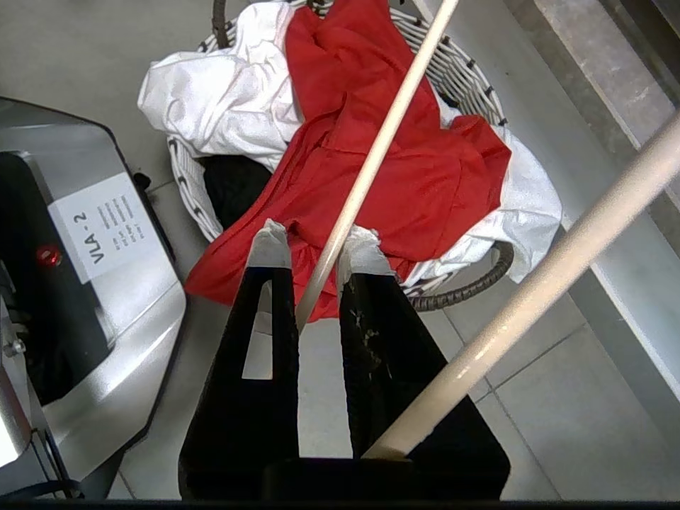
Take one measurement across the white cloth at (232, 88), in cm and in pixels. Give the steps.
Real span: about 15.7 cm
Opposite edges: (139, 95), (291, 85)
Span in pixels = sqrt((291 - 139)^2 + (95 - 85)^2) = 152 px
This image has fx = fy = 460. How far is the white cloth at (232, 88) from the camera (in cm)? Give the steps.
Depth = focal length * real span / span in pixels = 460 * 15.7 / 152 = 47.5 cm
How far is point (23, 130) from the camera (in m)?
0.543
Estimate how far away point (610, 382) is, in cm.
81.8
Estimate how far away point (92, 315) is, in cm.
51.4
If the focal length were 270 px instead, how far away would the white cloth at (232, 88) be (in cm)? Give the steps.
Depth = focal length * real span / span in pixels = 270 * 15.7 / 152 = 27.9 cm
